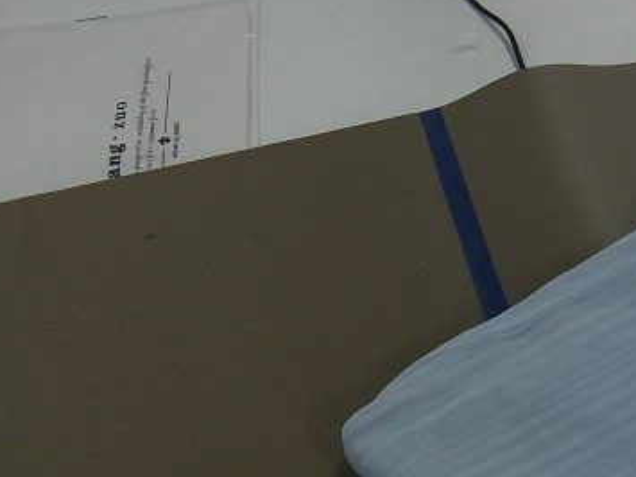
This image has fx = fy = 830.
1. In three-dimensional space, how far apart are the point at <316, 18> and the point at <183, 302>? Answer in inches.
12.5 inches.
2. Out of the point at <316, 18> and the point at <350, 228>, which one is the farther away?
The point at <316, 18>.
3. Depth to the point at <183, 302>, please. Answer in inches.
13.7 inches.
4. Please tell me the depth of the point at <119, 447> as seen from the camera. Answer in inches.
12.3 inches.
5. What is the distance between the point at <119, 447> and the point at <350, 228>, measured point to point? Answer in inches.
5.0 inches.
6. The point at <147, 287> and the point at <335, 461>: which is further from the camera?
The point at <147, 287>.
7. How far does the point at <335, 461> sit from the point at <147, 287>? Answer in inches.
4.5 inches.
